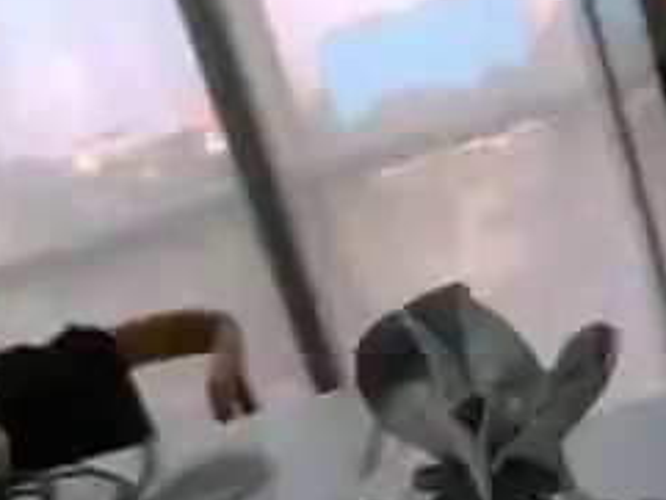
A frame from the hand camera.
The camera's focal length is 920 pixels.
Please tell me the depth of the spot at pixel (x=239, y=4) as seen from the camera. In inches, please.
roughly 70.1in
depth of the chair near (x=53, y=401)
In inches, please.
roughly 65.9in
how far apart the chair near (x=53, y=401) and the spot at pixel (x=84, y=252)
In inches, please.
roughly 15.7in
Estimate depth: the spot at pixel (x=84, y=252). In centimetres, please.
roughly 197.3cm
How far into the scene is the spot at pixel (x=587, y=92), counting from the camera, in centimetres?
roughly 163.9cm
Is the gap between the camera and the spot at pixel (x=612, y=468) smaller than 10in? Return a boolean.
false
